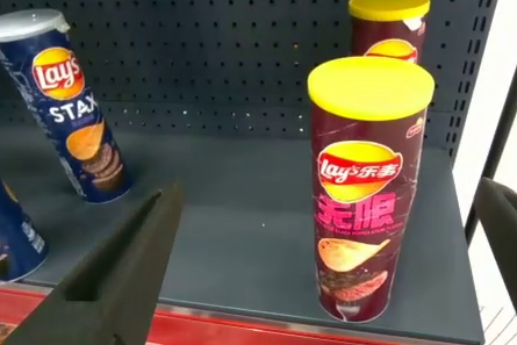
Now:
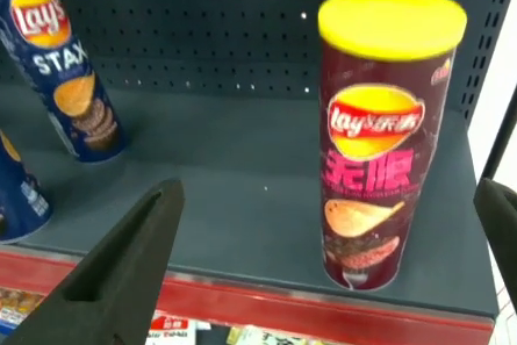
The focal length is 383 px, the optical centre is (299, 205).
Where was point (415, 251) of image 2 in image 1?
[403, 285]
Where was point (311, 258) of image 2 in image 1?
[306, 293]
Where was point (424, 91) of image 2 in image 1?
[400, 145]
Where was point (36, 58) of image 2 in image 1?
[52, 109]
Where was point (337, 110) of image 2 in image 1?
[326, 161]
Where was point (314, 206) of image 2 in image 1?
[308, 244]
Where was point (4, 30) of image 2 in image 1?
[24, 85]
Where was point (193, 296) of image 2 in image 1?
[191, 329]
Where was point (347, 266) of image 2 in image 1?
[340, 299]
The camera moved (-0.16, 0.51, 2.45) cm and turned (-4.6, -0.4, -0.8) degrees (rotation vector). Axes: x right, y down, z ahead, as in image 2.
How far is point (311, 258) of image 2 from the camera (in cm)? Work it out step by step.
Same point in image 1: (306, 293)
Lens distortion: small
With the camera's turn undone = (306, 293) rotated by (4.6, 0.4, 0.8) degrees = (308, 261)
Shift in x = 308 - 311 = -3 px, too small to triangulate
Estimated depth ≈ 33.1 cm
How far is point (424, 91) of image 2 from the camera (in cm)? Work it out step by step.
Same point in image 1: (400, 145)
Lens distortion: small
With the camera's turn undone = (400, 145) rotated by (4.6, 0.4, 0.8) degrees = (406, 114)
Shift in y = 114 - 91 = 23 px
Pixels from centre = 114 - 205 = -91 px
Depth = (focal length * move down - pixels from centre * move ahead) / shift = (383 * 0.51 - (-91) * 2.45) / 23 = (195.33 - (-222.95)) / 23 = 418.28 / 23 = 18.2 cm
